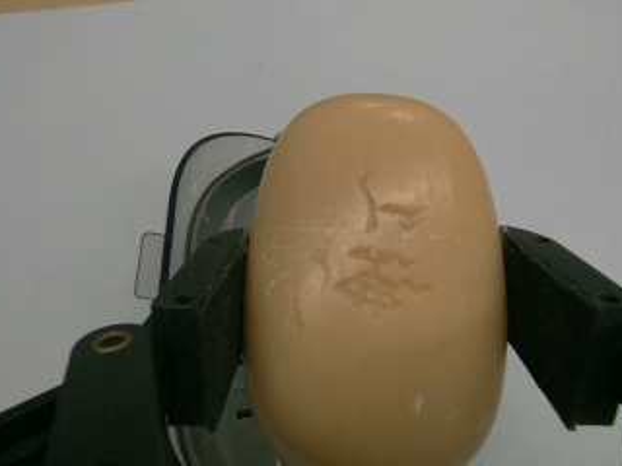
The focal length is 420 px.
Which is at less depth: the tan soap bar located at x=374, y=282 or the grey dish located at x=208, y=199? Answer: tan soap bar
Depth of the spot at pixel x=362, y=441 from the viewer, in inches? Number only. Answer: 2.8
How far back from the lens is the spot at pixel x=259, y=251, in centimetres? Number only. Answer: 8.3
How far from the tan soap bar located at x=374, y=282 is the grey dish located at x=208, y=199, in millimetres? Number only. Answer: 100
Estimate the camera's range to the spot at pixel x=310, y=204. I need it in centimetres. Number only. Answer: 8.2
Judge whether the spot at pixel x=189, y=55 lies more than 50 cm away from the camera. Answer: No
